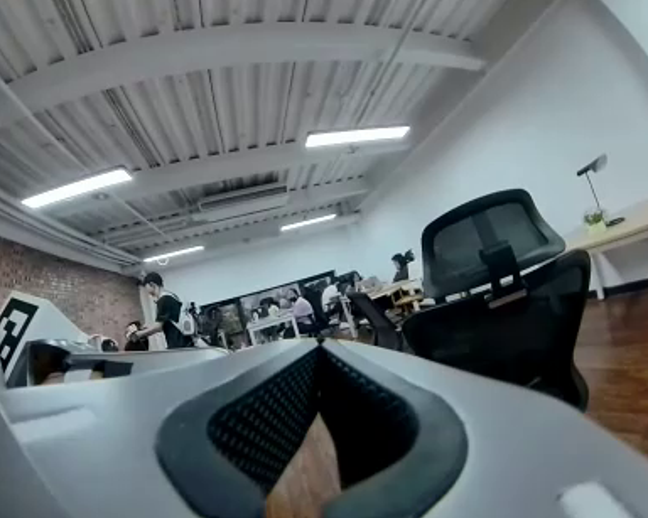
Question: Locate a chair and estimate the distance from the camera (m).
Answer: (507, 301), 0.49 metres

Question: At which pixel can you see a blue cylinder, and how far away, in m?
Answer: Not found

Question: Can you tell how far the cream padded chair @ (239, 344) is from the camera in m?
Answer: No cream padded chair in view

